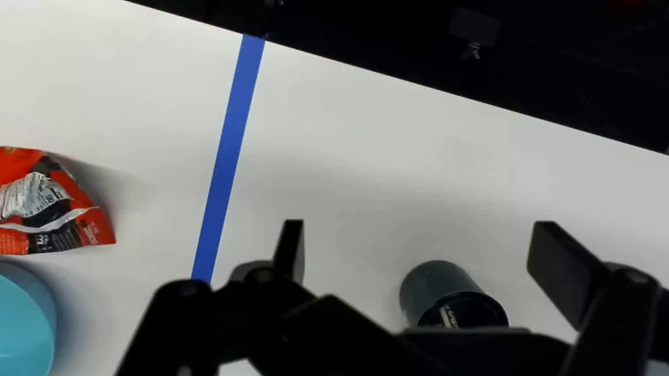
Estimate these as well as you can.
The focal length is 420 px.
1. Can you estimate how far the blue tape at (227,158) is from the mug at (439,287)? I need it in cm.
27.8 cm
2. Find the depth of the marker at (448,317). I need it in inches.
It's about 18.7 in away.
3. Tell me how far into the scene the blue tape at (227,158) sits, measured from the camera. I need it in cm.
It's 47.7 cm away.
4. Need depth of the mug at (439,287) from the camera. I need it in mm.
470 mm, roughly.
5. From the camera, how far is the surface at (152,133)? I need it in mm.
Its depth is about 463 mm.
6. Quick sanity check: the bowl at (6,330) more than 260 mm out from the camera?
yes
